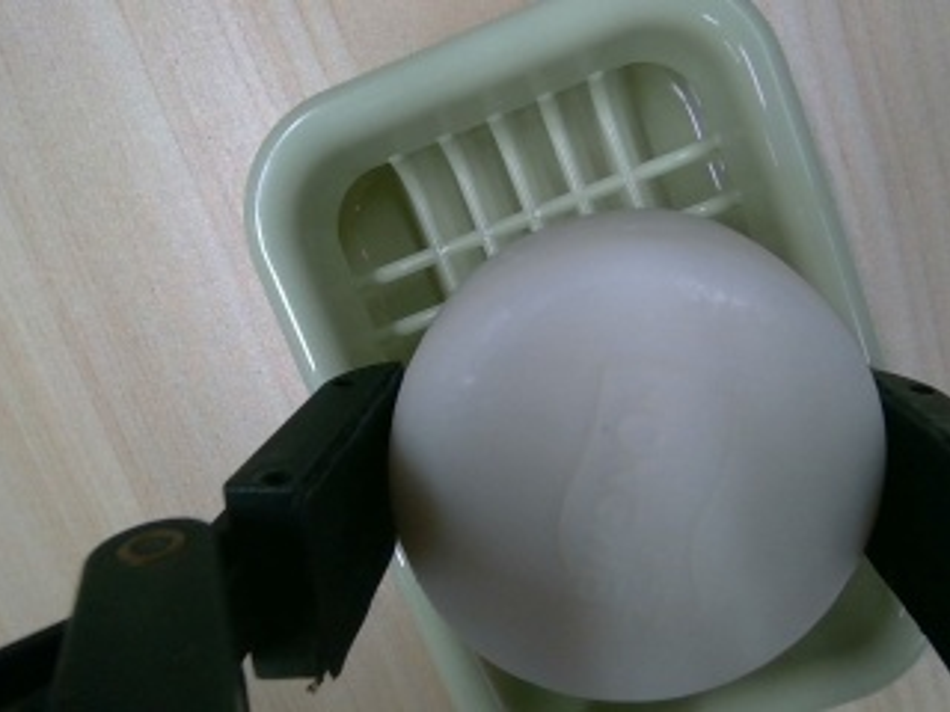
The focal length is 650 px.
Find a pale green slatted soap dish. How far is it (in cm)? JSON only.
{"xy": [604, 105], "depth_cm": 11.3}
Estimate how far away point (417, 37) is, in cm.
12.2
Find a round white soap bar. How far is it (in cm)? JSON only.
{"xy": [639, 440], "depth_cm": 7.1}
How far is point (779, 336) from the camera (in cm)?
7.0
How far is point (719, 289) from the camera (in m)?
0.069
